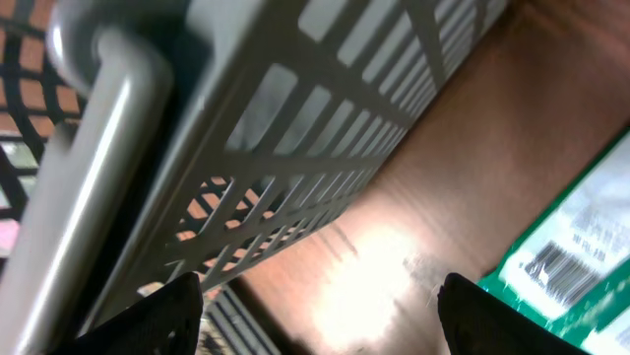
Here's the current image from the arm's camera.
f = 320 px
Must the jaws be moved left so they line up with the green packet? no
